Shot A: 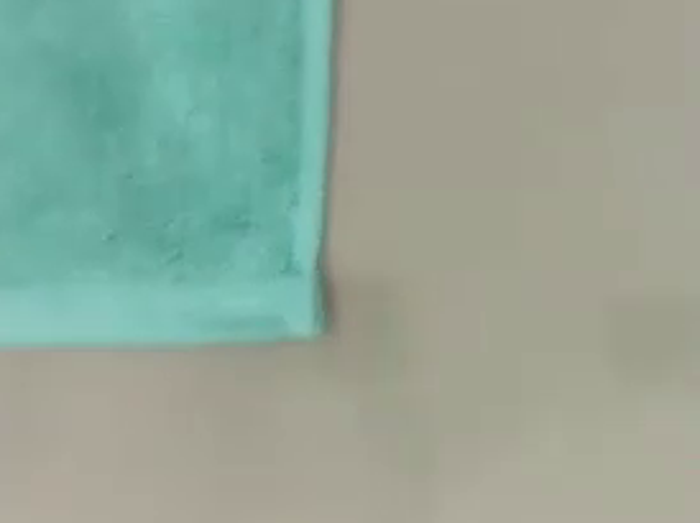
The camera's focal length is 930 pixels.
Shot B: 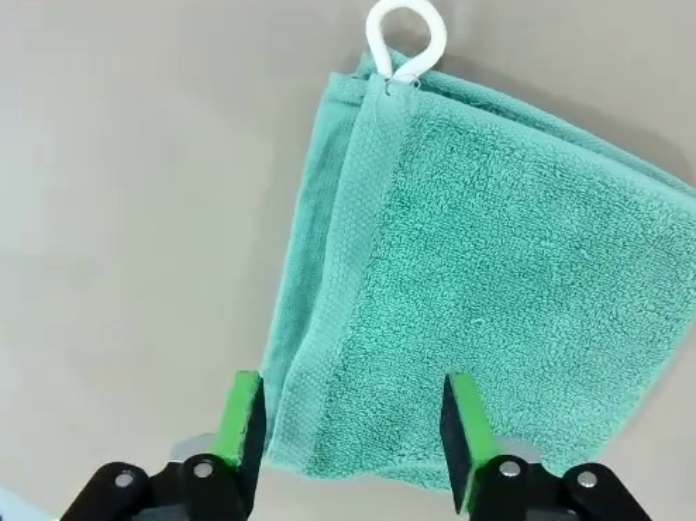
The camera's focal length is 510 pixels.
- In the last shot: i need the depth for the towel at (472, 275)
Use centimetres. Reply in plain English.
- Close to 19.0 centimeters.
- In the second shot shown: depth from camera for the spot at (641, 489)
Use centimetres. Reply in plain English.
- The spot at (641, 489) sits about 26.1 centimeters away.
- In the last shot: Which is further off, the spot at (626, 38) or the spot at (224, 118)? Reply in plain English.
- the spot at (224, 118)
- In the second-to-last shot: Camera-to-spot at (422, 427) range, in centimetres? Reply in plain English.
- It's roughly 27.8 centimeters from the lens.
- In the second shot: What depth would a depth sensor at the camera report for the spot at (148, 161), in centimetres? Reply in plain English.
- 21.3 centimeters, roughly.
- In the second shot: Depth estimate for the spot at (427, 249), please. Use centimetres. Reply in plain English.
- It's roughly 18.9 centimeters from the lens.
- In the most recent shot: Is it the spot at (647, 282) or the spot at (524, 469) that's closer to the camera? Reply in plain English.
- The spot at (524, 469) is closer to the camera.
